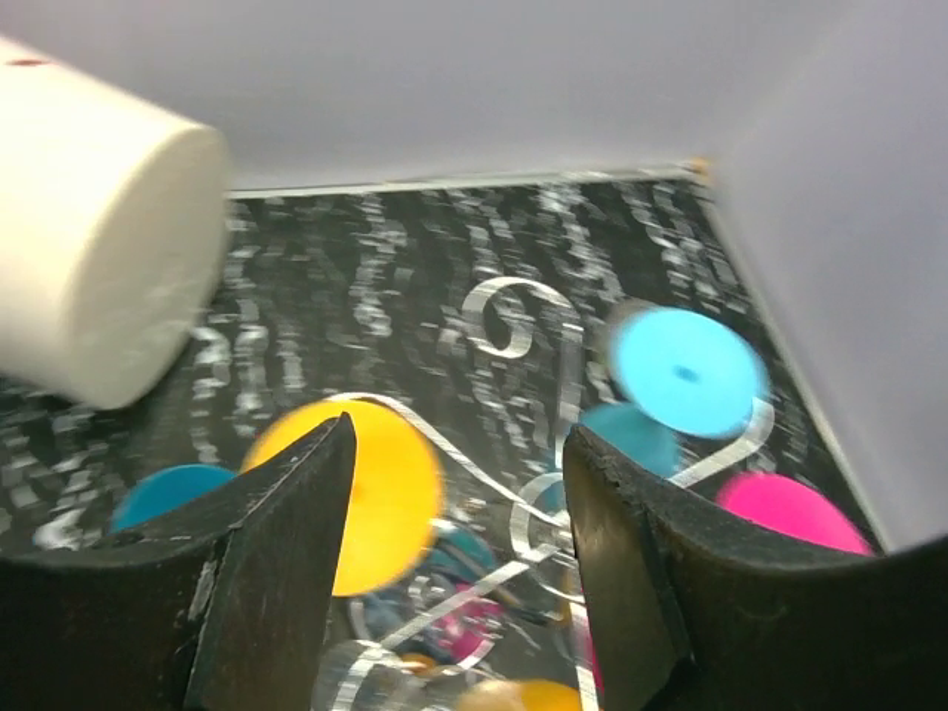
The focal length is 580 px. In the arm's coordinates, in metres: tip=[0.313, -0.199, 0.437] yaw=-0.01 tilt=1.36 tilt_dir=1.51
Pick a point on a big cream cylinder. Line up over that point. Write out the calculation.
Big cream cylinder: pixel (113, 184)
Where the gripper would land: (336, 593)
Gap right in the picture ≈ -0.177 m
Gap up in the picture ≈ 0.205 m
Picture right, in the arm's axes = (cos(yaw), sin(yaw)) = (cos(-0.01), sin(-0.01)) = (1.000, -0.010)
Picture up, in the arm's axes = (-sin(yaw), cos(yaw)) = (0.010, 1.000)
Move = gap right · picture right + gap up · picture up = -0.177 · (1.000, -0.010) + 0.205 · (0.010, 1.000) = (-0.175, 0.207) m
Target = tip + move = (0.313, -0.199) + (-0.175, 0.207) = (0.138, 0.008) m
Distance to move = √((-0.175)² + 0.207²) = 0.271 m
Already lined up (within 0.02 m)? 0.271 ≥ 0.02, so no
